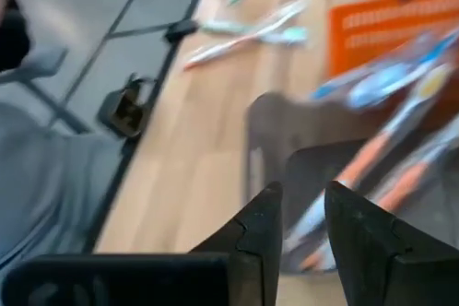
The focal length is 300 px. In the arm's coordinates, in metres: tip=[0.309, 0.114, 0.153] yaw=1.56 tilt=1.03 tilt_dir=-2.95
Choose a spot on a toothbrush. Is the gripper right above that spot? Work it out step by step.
Toothbrush: pixel (410, 113)
Going straight down, the gripper lands at: (349, 279)
Gap right in the image ≈ 0.066 m
Gap up in the image ≈ 0.098 m
Image right, in the arm's axes = (cos(yaw), sin(yaw)) = (cos(1.56), sin(1.56)) = (0.011, 1.000)
Image up, in the arm's axes = (-sin(yaw), cos(yaw)) = (-1.000, 0.011)
Move = gap right · image right + gap up · image up = 0.066 · (0.011, 1.000) + 0.098 · (-1.000, 0.011) = (-0.097, 0.067) m
New position = tip + move = (0.309, 0.114) + (-0.097, 0.067) = (0.212, 0.181) m
Distance to move = √((-0.097)² + 0.067²) = 0.118 m
Lined up (within 0.02 m)? 0.118 ≥ 0.02, so no
